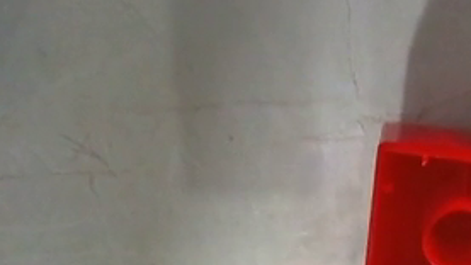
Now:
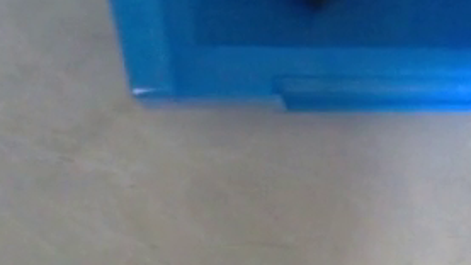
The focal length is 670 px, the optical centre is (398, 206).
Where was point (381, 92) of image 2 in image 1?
out of view
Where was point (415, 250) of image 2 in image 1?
out of view
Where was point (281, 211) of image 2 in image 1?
out of view
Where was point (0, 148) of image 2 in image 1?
out of view
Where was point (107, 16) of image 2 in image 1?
out of view
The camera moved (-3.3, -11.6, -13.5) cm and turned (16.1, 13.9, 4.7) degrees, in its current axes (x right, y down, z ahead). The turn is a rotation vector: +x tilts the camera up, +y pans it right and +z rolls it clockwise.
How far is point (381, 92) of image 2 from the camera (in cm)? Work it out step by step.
Same point in image 1: out of view, so can't triangulate
Depth by eye ≈ 20.9 cm
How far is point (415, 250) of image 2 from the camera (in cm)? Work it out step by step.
Same point in image 1: out of view, so can't triangulate
Depth by eye ≈ 25.9 cm
